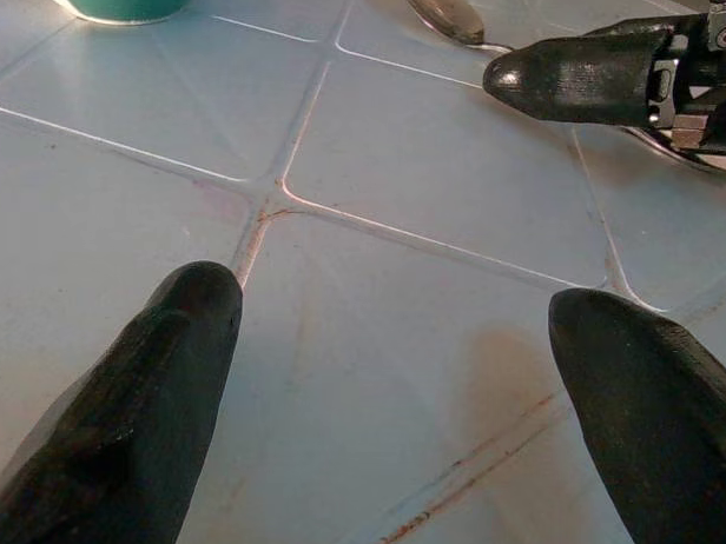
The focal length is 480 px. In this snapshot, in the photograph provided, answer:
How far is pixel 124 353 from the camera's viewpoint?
0.222 ft

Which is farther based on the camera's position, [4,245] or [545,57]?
[545,57]

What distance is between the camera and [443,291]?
13.0 cm

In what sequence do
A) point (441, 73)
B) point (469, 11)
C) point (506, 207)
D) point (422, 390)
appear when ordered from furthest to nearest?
point (469, 11), point (441, 73), point (506, 207), point (422, 390)

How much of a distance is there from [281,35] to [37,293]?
0.162m

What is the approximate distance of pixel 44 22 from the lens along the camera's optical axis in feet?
0.655

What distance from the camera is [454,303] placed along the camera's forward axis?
12.8 cm

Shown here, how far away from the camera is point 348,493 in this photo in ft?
0.307

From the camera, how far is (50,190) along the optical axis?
0.136 metres

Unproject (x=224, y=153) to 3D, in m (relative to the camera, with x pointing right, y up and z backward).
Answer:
(-0.046, 0.039, -0.157)

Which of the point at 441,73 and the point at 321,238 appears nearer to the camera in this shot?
the point at 321,238

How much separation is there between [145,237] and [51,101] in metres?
0.078

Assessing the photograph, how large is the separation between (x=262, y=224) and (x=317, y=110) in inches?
2.60

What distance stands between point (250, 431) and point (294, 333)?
1.01 inches

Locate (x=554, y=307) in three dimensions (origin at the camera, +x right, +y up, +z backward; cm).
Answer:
(4.0, -0.7, -9.9)

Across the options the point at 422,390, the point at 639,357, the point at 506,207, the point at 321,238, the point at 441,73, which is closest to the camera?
the point at 639,357

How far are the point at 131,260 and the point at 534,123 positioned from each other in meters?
0.160

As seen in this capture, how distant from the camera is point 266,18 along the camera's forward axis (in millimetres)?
230

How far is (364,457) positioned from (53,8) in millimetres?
234

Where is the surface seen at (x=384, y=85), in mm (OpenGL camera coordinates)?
(9, 80, -201)

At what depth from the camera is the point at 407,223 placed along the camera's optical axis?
14.6cm

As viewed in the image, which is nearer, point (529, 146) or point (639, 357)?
point (639, 357)

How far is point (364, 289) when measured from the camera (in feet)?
0.417
